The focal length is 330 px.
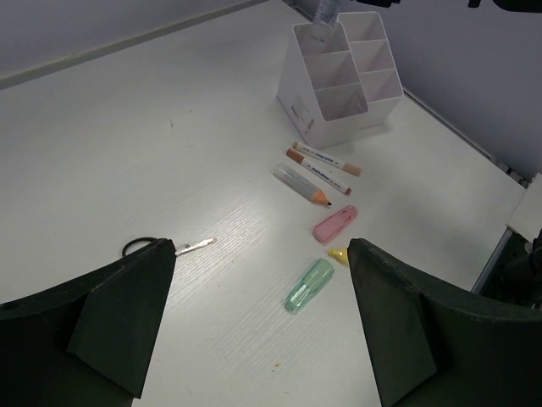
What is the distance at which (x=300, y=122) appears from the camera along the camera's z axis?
0.565 meters

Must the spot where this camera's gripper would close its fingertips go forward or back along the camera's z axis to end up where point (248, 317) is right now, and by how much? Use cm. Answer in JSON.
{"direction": "forward", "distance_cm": 25.4}

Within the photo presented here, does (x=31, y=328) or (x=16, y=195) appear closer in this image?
(x=31, y=328)

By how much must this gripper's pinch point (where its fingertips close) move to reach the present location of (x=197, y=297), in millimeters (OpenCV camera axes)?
(-86, 92, 253)

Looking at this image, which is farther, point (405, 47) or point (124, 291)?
point (405, 47)

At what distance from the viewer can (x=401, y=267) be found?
10.5 centimetres

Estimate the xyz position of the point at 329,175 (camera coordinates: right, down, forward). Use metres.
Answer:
(0.090, -0.053, 0.540)

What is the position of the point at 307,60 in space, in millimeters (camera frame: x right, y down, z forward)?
(54, -232, 519)

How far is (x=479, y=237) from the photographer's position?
554 millimetres

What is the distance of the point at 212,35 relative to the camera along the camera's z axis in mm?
663

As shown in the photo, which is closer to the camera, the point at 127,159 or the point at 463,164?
the point at 127,159

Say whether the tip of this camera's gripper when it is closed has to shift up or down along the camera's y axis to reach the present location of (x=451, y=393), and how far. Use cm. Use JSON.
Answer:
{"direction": "down", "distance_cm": 2.4}

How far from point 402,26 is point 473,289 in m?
0.548

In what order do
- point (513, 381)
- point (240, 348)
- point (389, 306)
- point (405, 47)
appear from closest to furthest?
point (513, 381)
point (389, 306)
point (240, 348)
point (405, 47)

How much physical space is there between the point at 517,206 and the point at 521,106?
0.635ft

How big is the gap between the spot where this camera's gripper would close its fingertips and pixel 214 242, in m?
0.304

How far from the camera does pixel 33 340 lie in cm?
6.4

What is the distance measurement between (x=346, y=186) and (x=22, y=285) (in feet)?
1.468

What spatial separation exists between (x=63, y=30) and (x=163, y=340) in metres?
0.518

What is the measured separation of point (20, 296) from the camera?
36.0cm

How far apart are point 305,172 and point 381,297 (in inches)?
17.39

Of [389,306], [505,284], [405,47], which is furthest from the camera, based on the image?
[405,47]

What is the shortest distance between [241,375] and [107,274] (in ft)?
1.046

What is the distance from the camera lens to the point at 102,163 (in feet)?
1.527

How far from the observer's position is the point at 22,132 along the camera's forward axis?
46.1 cm

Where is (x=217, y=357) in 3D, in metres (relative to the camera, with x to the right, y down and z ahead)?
(-0.064, 0.168, 0.374)

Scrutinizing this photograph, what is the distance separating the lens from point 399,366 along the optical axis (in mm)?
94
